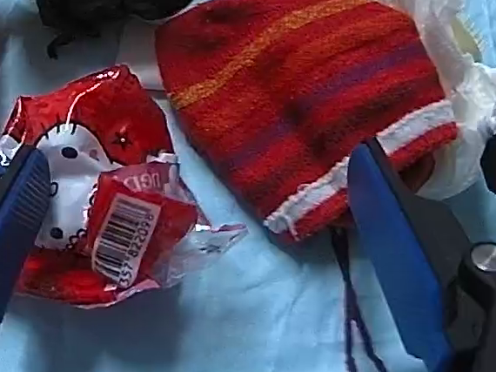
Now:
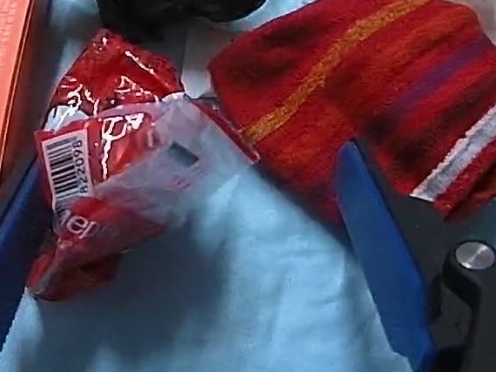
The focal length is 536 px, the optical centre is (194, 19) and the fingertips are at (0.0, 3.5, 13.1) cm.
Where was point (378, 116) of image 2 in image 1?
[295, 102]
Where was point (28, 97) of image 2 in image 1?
out of view
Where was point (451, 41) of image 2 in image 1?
[381, 43]
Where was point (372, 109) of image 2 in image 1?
[290, 95]
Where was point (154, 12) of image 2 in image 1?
[86, 11]
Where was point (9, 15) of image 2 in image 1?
out of view
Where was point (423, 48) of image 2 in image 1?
[351, 45]
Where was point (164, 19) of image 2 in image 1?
[97, 17]
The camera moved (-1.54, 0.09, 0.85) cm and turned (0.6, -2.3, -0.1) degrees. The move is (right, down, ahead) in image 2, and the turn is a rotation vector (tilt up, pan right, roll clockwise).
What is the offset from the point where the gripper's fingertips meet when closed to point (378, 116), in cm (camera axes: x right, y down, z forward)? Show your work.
Same point in image 1: (295, 102)
Lens distortion: too large to triangulate
Estimated depth ~ 13.6 cm
Right of the camera ~ 4.9 cm
Down from the camera ~ 2.6 cm
From the fingertips = (right, down, depth) - fingertips = (4.9, 2.6, 13.6) - (0.0, 3.5, 13.1) = (4.9, -0.9, 0.5) cm
Between the fingers? maybe
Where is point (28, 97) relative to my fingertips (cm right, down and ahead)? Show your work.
Same point in image 1: out of view, so can't triangulate
Estimated depth ~ 14.5 cm
Right of the camera ~ -4.7 cm
Down from the camera ~ 2.2 cm
From the fingertips = (right, down, depth) - fingertips = (-4.7, 2.2, 14.5) - (0.0, 3.5, 13.1) = (-4.7, -1.3, 1.4) cm
Between the fingers? no
